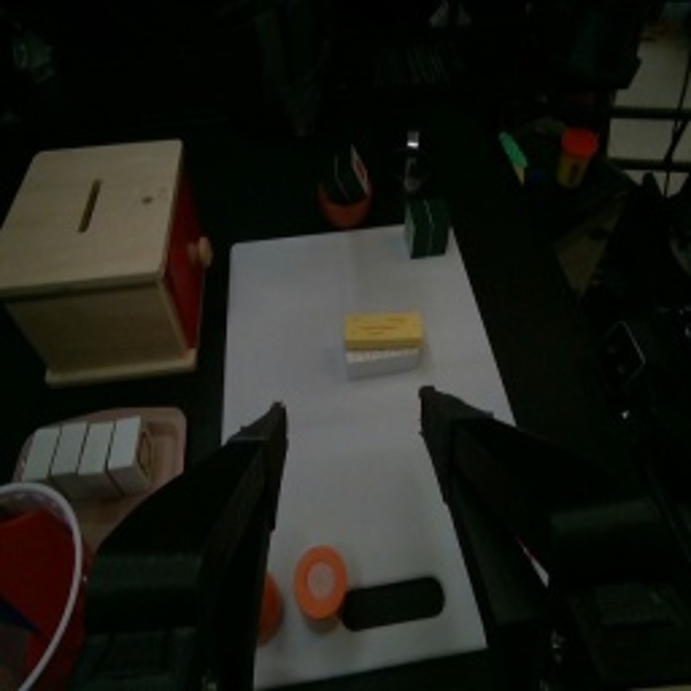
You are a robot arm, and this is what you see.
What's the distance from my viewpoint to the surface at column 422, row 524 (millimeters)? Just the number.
336

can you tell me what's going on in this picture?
a dark two-fingered gripper is over a white board on a dark table, with a yellow and white block on the board and a box with a slot, a tray of white blocks and other small items around it.

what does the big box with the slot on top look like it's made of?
light-colored wood

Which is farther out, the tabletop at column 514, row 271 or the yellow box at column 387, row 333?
tabletop

